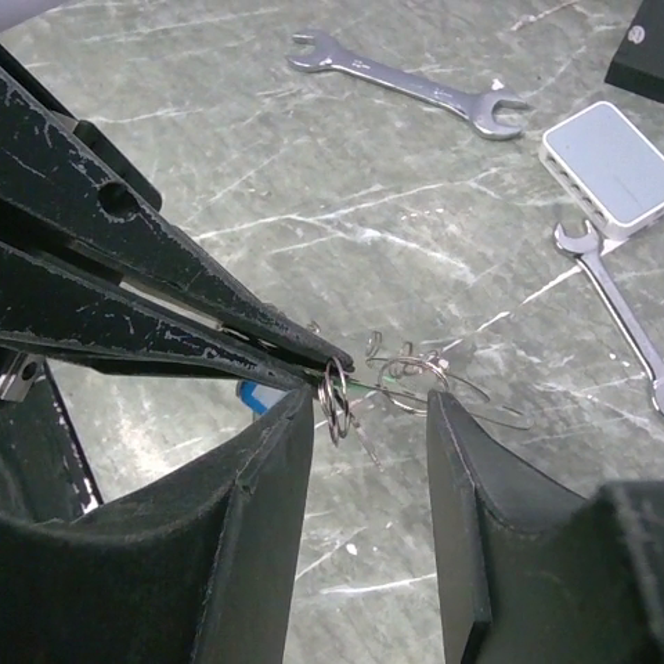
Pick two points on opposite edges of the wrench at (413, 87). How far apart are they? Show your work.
Real size ≈ 18.1 cm
Edges: (306, 53), (494, 113)
Apparent size = √((494 - 306)² + (113 - 53)²) = 197 px
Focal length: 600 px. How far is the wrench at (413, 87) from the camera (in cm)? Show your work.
Distance from the camera = focal length · real size / apparent size = 600 · 18.1 / 197 = 55.1 cm
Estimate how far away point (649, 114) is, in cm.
50.6
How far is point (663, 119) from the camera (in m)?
0.503
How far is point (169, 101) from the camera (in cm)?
53.7
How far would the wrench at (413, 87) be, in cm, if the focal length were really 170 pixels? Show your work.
Distance from the camera = focal length · real size / apparent size = 170 · 18.1 / 197 = 15.6 cm
